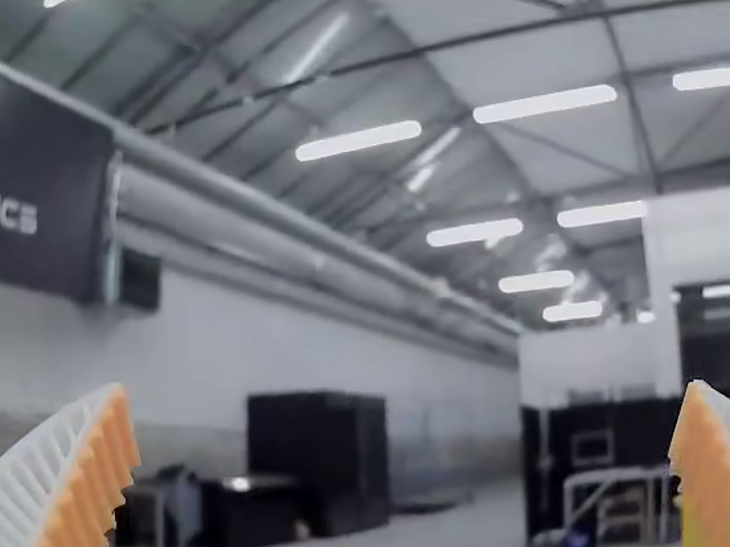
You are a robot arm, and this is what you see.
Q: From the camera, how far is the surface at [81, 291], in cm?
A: Its depth is about 447.2 centimeters.
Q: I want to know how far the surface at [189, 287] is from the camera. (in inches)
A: Looks like 224.0 inches.
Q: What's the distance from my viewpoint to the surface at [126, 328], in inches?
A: Roughly 198.3 inches.
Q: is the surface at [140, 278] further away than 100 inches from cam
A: Yes.
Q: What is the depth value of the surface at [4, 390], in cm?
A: Close to 399.7 centimeters.
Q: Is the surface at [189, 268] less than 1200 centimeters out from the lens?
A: Yes.
